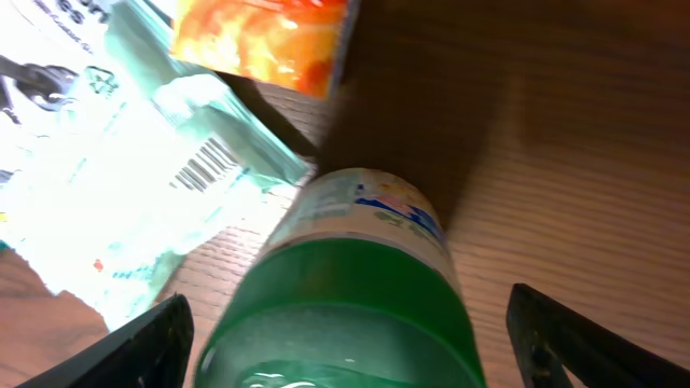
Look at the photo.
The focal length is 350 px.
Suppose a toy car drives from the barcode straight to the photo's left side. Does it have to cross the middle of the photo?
no

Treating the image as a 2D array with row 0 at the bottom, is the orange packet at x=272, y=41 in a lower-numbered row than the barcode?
no

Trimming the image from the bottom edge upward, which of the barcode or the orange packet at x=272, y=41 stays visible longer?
the orange packet

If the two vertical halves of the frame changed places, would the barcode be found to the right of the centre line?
yes

